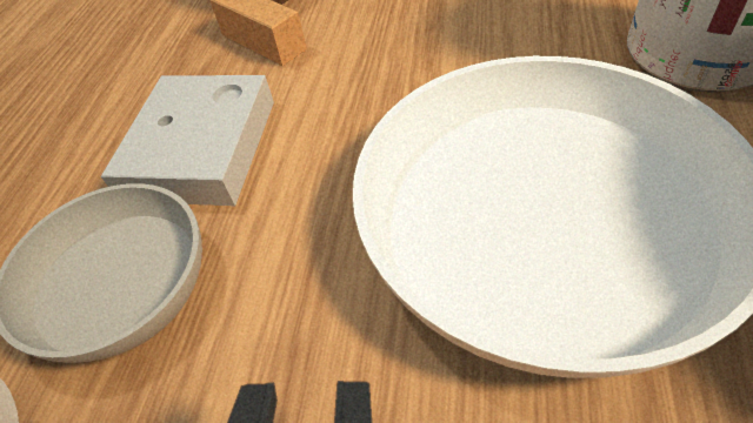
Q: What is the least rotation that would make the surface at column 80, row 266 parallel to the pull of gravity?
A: 90°
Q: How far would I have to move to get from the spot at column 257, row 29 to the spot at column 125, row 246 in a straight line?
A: 13 centimeters
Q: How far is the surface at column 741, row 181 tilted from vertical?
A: 15°
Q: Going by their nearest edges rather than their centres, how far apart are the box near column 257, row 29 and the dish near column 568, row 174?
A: 9 centimeters
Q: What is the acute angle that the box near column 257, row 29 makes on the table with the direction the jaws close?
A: 42°
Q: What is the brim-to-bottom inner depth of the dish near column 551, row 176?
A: 2 centimeters
